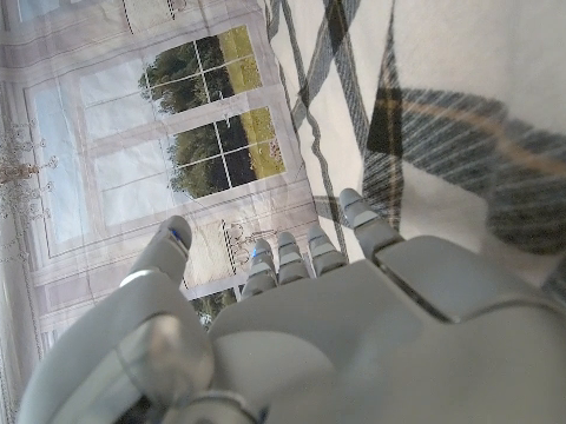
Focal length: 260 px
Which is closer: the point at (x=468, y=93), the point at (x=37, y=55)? The point at (x=468, y=93)
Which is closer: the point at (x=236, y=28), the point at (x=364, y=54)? The point at (x=364, y=54)
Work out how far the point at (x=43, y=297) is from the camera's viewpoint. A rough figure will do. 0.52 metres
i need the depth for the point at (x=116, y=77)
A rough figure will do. 0.59 metres
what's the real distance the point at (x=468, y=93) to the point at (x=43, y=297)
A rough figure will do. 0.76 metres
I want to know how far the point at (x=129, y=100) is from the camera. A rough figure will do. 0.58 metres
